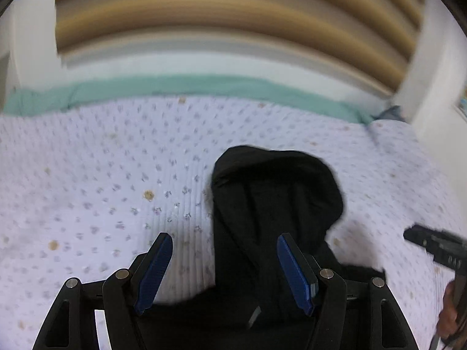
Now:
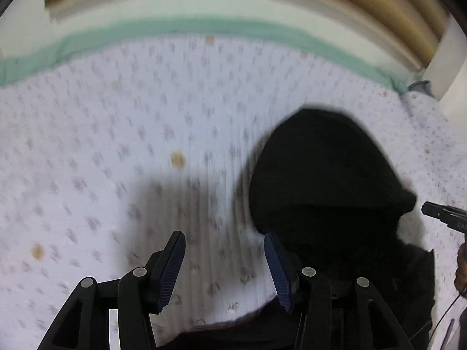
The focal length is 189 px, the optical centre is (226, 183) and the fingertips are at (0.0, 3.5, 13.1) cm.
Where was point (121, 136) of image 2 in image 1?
[115, 177]
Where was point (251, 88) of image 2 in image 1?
[210, 141]
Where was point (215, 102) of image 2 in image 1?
[180, 154]
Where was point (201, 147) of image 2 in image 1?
[166, 188]
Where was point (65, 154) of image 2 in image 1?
[77, 184]
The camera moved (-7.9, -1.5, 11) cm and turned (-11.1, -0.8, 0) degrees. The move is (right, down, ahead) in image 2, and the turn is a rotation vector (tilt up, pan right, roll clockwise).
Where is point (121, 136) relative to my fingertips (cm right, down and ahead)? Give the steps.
Match in image 1: (115, 177)
Lens distortion: too large to triangulate
Depth by eye ≈ 22.2 cm
Right of the camera ≈ -14.3 cm
Down from the camera ≈ -6.2 cm
Offset = (right, down, depth) − fingertips = (-14.3, -6.2, 22.2) − (0.0, 3.5, 13.1) = (-14.3, -9.7, 9.1) cm
Between the fingers? no
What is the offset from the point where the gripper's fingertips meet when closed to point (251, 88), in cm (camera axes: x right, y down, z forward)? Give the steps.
Match in image 1: (210, 141)
Lens distortion: too large to triangulate
Depth by eye ≈ 29.5 cm
Right of the camera ≈ 4.3 cm
Down from the camera ≈ -16.2 cm
Offset = (right, down, depth) − fingertips = (4.3, -16.2, 29.5) − (0.0, 3.5, 13.1) = (4.3, -19.7, 16.4) cm
Between the fingers? no
